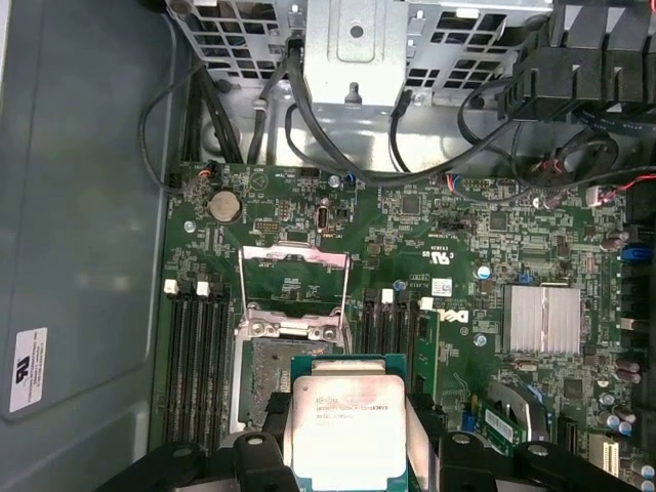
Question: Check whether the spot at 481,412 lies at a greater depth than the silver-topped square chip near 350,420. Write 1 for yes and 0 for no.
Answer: 1

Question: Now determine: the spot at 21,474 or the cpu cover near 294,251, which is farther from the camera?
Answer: The cpu cover near 294,251 is farther.

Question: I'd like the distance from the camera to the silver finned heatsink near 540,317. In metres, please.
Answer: Somewhere near 0.252 m.

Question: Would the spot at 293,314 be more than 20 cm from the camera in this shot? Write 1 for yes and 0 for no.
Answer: 1

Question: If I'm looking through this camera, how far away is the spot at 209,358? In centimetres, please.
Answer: Roughly 26.4 cm from the viewpoint.

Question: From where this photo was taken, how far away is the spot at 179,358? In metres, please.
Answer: It's about 0.265 m away.

